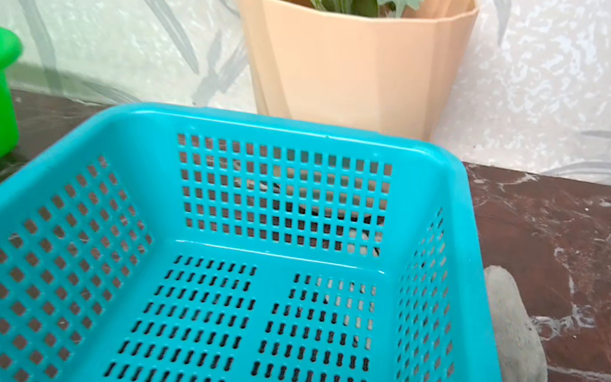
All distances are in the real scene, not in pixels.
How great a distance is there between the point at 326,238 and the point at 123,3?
388mm

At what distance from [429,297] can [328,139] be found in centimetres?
12.6

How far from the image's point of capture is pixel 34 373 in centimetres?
23.7

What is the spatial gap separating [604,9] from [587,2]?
0.82 inches

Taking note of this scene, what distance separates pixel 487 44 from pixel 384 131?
20.3 centimetres

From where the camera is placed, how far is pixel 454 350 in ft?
0.529

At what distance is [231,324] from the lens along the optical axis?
0.290m

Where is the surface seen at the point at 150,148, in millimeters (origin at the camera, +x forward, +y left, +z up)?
(318, 115, 29)

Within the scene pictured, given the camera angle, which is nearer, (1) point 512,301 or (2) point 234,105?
(1) point 512,301

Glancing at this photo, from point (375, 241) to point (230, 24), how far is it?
321 millimetres

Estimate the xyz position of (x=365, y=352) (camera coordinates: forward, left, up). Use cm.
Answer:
(26.4, -4.4, -10.6)

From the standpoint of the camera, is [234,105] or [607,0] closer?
[607,0]

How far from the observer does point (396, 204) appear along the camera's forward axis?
29.1cm

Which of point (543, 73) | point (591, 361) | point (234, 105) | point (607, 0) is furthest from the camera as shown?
point (234, 105)

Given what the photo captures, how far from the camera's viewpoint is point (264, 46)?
1.017 ft

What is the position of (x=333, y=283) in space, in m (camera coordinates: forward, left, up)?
(0.313, -0.025, -0.071)

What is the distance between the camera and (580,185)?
43.0 cm

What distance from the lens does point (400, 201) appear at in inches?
11.39

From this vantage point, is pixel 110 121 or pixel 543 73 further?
pixel 543 73

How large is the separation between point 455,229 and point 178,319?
20.3 cm

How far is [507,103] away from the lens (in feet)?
1.476

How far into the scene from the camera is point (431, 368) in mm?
183

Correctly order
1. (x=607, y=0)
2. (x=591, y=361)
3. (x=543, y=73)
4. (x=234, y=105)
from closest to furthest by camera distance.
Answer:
(x=591, y=361)
(x=607, y=0)
(x=543, y=73)
(x=234, y=105)
